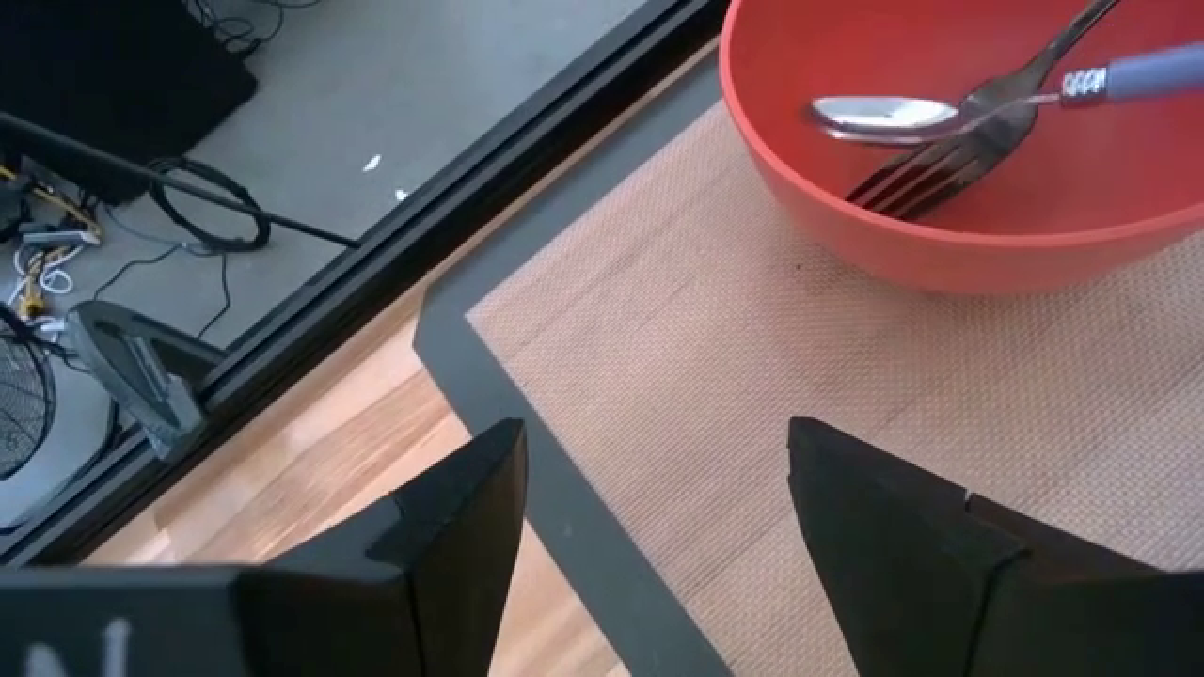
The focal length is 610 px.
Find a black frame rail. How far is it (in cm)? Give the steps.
Position in the image: (482, 181)
Opposite edges: (341, 254), (384, 307)
Span in the image = √((384 - 341)² + (307 - 254)²) = 68 px
Physical span ≈ 3.0 cm
Distance from the camera = focal length × physical span / span in the image = 610 × 3.0 / 68 = 26.9 cm
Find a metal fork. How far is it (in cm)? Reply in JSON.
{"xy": [926, 175], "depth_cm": 20.6}
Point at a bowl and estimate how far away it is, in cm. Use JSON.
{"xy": [1084, 204], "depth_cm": 19.6}
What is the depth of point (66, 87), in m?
1.605
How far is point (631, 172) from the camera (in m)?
0.270
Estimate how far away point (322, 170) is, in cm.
165.6
